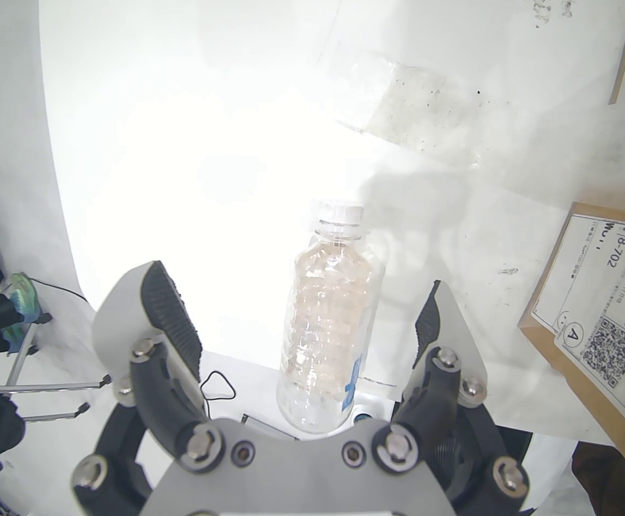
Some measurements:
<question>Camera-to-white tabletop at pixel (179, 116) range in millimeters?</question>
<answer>209 millimetres.</answer>
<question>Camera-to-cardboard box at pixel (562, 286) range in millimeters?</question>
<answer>166 millimetres.</answer>
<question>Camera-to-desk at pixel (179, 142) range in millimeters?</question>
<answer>216 millimetres.</answer>
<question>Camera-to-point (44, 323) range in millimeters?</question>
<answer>1243 millimetres.</answer>
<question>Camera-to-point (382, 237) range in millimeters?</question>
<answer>206 millimetres.</answer>
